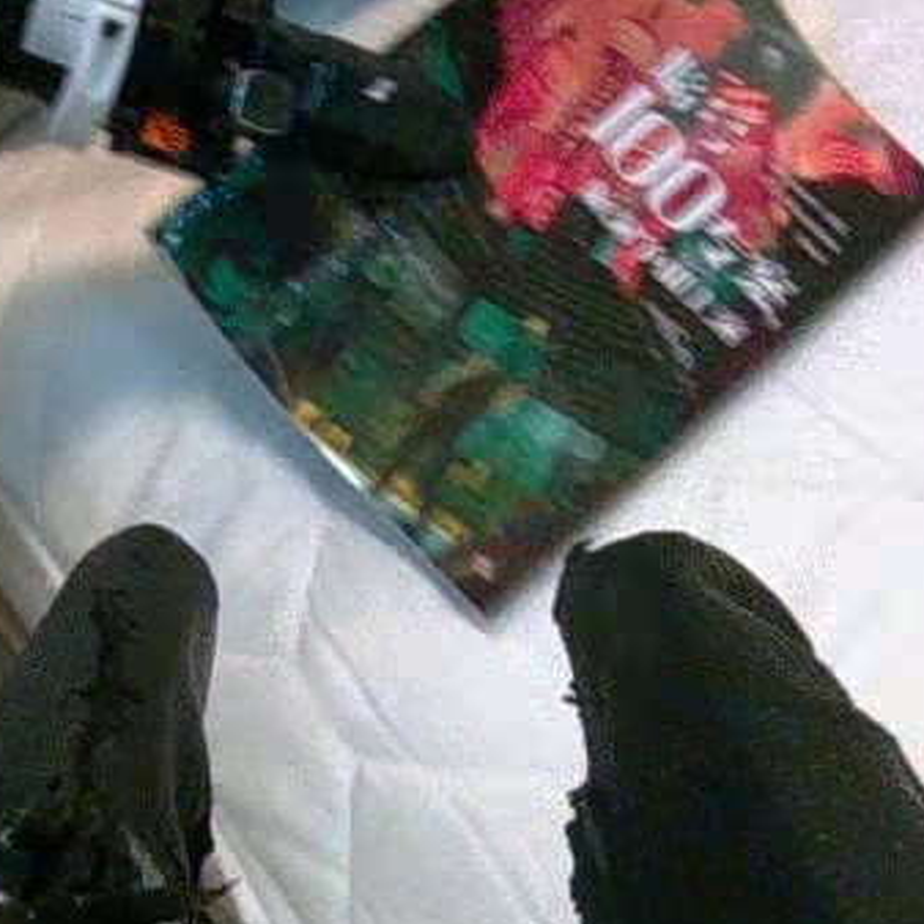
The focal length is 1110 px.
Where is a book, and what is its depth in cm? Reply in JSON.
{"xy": [494, 338], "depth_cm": 30.7}
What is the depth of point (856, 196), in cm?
31.2
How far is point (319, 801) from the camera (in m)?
0.278
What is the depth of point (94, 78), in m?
0.262
